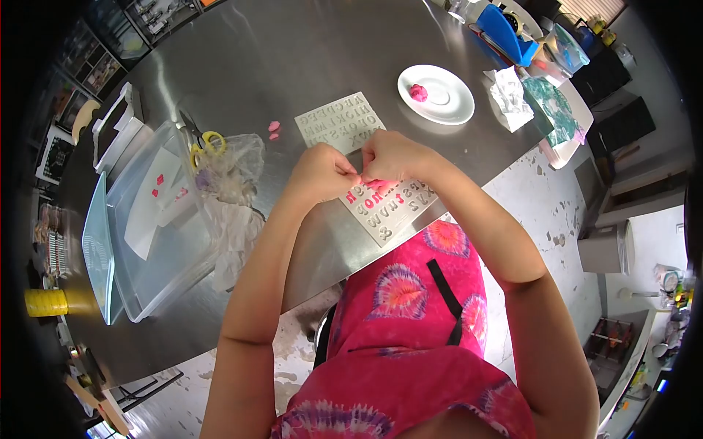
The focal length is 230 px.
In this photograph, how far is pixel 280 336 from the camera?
1.001 meters

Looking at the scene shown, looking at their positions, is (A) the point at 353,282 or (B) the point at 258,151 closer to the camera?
(B) the point at 258,151

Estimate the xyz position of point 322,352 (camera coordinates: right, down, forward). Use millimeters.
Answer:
(-83, 302, 443)

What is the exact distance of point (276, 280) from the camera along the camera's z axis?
0.832 ft

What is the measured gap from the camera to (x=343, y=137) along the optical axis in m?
0.336

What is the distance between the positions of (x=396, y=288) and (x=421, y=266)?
0.343ft

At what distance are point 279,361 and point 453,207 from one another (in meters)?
1.220

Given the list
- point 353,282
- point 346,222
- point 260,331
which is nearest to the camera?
point 260,331

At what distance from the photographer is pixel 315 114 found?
0.341 m

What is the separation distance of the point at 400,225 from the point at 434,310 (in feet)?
0.715

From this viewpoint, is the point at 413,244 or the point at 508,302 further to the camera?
the point at 413,244

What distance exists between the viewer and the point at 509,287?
236 mm

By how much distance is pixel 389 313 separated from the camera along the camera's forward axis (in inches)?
14.93

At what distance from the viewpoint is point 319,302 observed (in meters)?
1.041

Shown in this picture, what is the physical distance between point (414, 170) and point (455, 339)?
0.876 feet

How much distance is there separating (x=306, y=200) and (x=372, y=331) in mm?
232

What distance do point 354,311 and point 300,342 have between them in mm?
813

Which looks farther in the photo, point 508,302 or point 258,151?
point 258,151

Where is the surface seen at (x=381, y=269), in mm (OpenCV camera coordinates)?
(47, 100, 450)

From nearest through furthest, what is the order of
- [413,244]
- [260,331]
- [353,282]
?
[260,331]
[353,282]
[413,244]

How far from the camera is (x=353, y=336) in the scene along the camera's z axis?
0.348 meters

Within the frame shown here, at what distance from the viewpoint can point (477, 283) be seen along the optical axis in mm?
446

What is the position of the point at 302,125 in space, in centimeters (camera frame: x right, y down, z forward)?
(-9.1, -15.4, 33.6)
